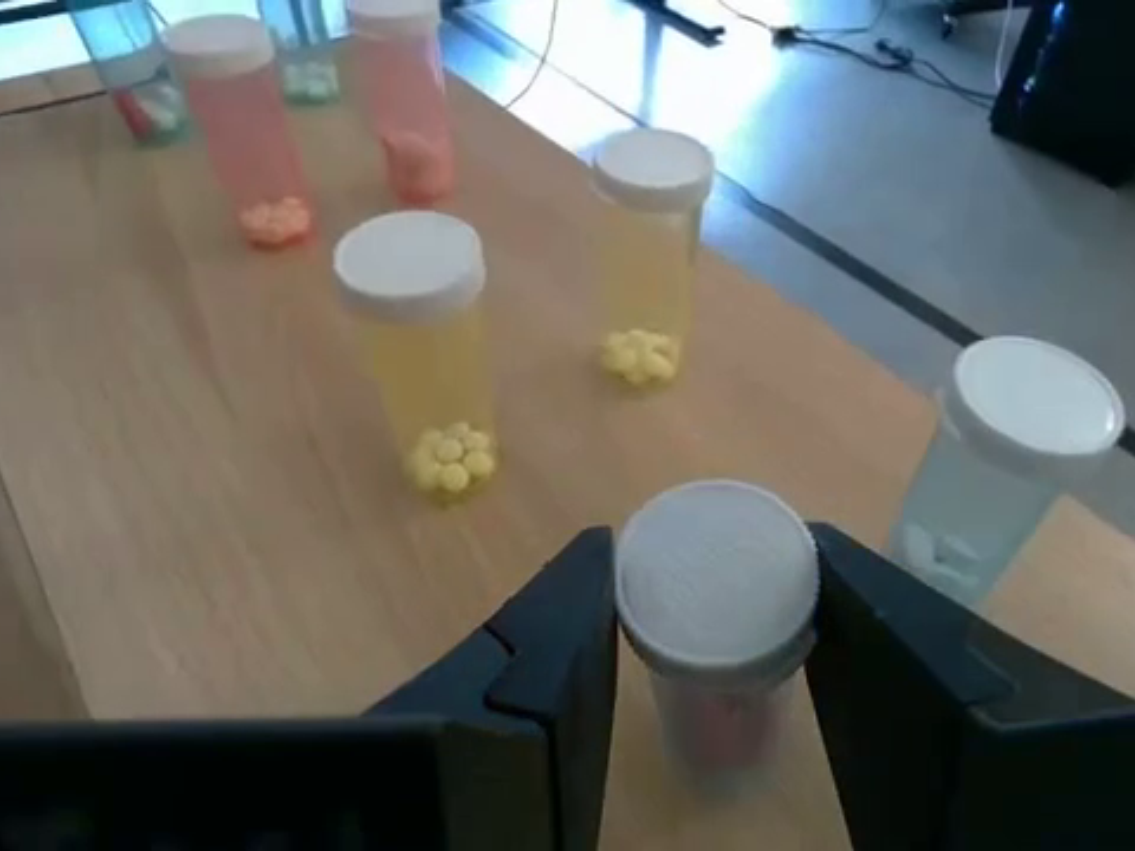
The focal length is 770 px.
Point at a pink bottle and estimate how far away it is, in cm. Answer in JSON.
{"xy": [216, 46], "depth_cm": 19.3}
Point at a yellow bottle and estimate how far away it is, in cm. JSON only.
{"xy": [412, 270], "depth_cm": 13.5}
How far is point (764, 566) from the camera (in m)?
0.09
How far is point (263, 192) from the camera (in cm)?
22.9
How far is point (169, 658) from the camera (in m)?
0.15
